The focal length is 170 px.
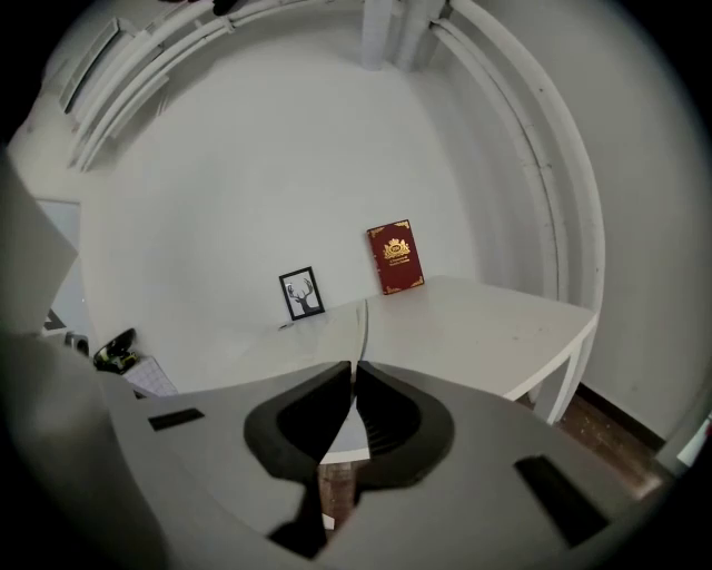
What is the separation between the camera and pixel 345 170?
637 millimetres

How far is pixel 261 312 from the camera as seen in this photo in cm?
70.2

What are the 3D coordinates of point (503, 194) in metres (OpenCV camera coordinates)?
(0.762, -0.459, 0.643)

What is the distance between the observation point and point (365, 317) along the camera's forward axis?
19.31 inches

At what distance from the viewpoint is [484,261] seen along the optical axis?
692mm

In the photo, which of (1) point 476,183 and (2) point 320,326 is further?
(1) point 476,183

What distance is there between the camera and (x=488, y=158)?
62.0 centimetres

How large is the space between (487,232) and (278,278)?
0.996 meters

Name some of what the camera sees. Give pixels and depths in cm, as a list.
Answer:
- cover (361, 328): 42.1 cm

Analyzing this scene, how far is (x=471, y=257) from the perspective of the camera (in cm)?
69.1

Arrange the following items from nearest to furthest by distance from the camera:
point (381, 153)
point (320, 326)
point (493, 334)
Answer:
point (493, 334) → point (320, 326) → point (381, 153)

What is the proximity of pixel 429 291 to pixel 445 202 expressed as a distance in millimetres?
429

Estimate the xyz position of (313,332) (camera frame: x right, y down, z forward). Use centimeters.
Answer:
(-13.1, 15.1, 49.4)

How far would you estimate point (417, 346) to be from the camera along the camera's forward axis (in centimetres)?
27.6

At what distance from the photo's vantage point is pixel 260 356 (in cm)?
40.4

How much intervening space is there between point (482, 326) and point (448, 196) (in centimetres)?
64.5

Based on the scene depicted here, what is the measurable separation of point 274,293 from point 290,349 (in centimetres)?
36.1
